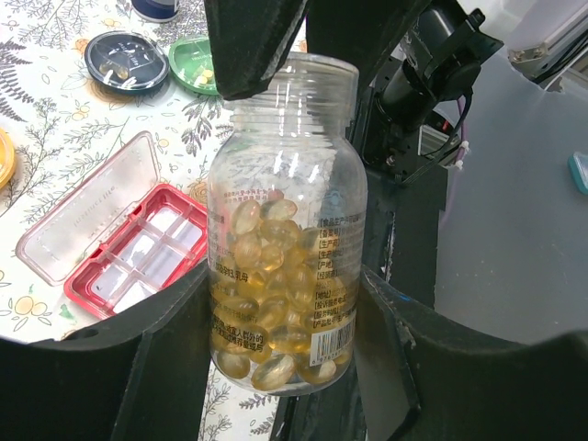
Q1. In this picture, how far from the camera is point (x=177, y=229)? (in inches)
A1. 11.9 in

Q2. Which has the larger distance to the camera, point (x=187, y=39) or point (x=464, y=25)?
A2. Point (x=187, y=39)

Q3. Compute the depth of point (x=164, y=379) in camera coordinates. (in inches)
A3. 3.3 in

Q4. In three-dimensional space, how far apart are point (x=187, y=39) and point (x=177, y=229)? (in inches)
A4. 8.4 in

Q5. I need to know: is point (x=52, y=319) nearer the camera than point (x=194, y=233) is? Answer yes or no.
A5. Yes

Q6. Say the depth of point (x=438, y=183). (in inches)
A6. 16.8 in

